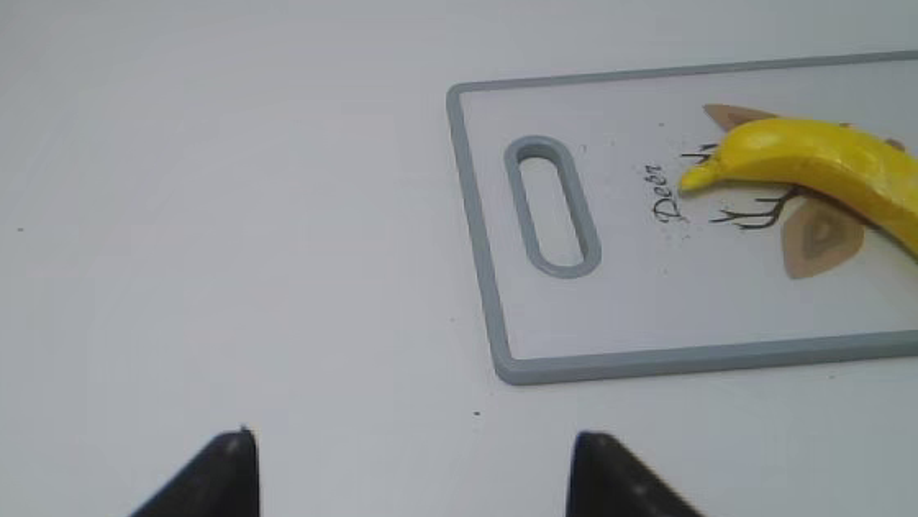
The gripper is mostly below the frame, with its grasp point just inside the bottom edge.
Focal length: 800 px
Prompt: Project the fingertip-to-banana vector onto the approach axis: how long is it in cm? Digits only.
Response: 32.6

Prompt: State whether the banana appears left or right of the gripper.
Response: right

